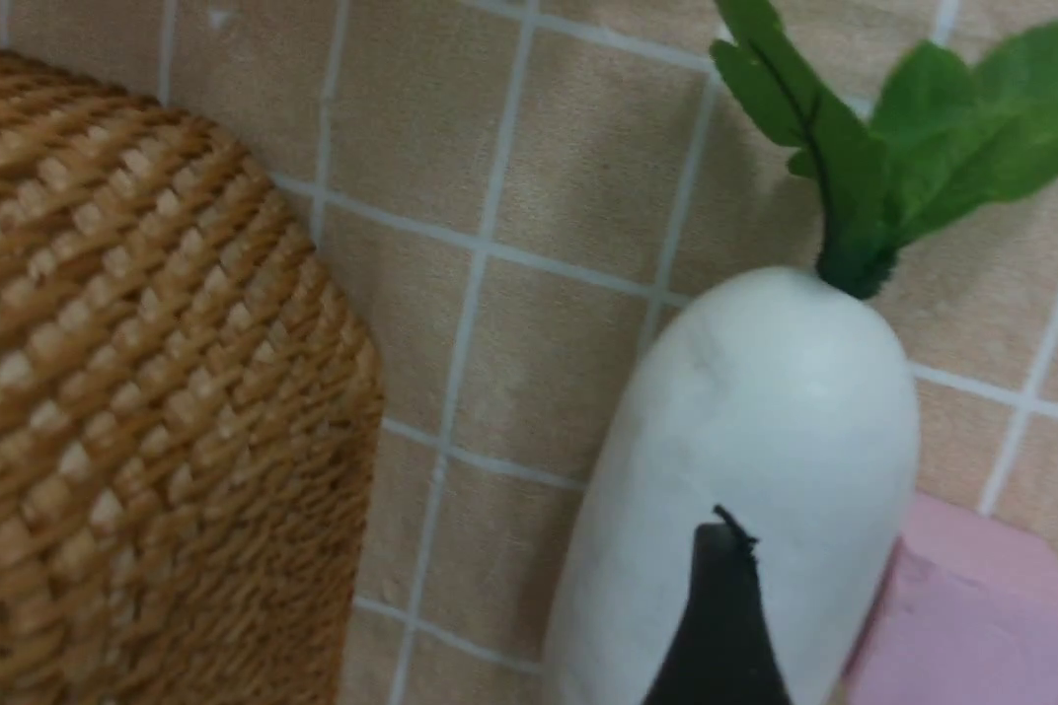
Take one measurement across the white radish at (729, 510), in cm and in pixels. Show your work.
True span ≈ 5.2 cm
Opposite edges: (597, 461), (883, 567)
Span in the image = √((883 - 597)² + (567 - 461)²) = 305 px
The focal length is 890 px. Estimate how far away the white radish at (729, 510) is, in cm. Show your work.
Depth = focal length · true span / span in the image = 890 · 5.2 / 305 = 15.2 cm
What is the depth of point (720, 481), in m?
0.144
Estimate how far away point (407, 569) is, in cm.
21.4
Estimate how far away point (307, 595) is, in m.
0.188
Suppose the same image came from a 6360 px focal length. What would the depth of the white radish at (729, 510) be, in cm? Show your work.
Depth = focal length · true span / span in the image = 6360 · 5.2 / 305 = 108.4 cm
